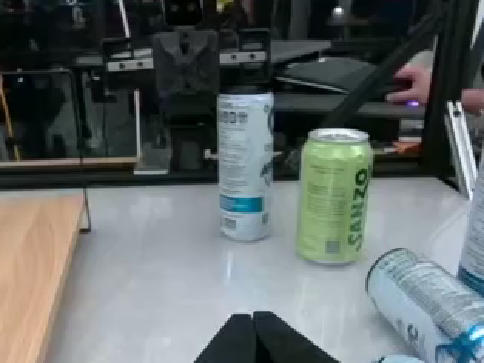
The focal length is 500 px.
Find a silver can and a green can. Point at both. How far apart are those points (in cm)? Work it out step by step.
Silver can: pixel (245, 111), depth ~ 48.5 cm
Green can: pixel (338, 154), depth ~ 43.7 cm
Offset in the image plane ~ 9.2 cm
Depth offset = 48.5 - 43.7 = 4.8 cm
Total distance = sqrt(offset in the image plane**2 + depth offset**2) = sqrt(9.2**2 + 4.8**2) = 10.4 cm
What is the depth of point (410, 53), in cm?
67.0
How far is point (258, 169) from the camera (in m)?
0.51
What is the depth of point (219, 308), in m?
0.42
